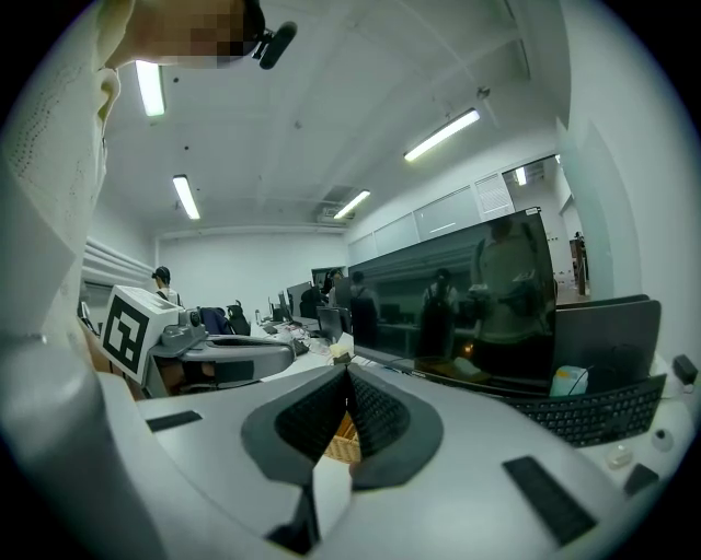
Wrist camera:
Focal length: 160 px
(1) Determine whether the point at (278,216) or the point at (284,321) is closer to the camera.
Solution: The point at (284,321).
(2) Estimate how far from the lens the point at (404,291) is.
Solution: About 0.45 m.
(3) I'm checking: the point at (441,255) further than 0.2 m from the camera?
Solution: Yes.
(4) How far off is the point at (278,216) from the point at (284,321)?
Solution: About 2.88 m.
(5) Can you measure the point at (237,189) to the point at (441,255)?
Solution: About 3.84 m.
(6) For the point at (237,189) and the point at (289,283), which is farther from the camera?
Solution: The point at (289,283).
